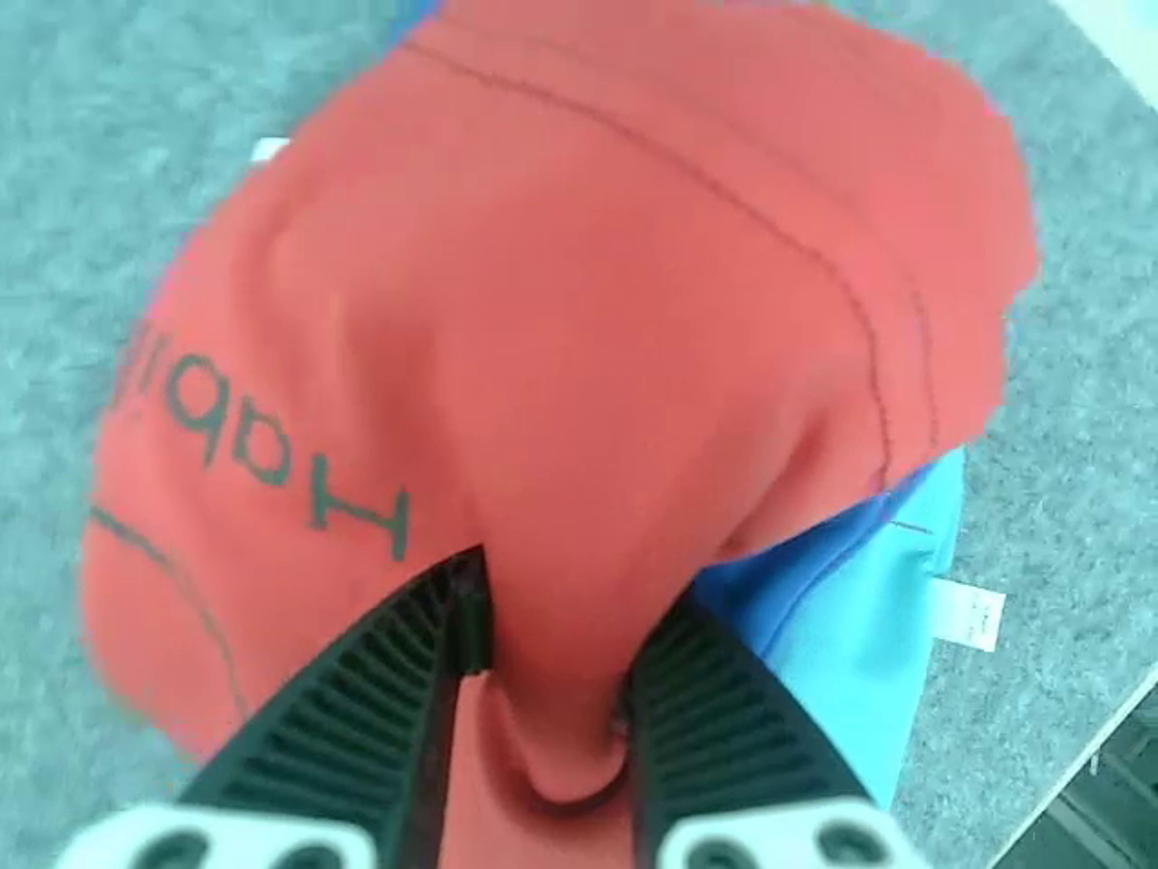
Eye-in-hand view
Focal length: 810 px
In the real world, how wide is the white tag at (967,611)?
1.6 cm
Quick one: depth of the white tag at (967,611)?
19.1 cm
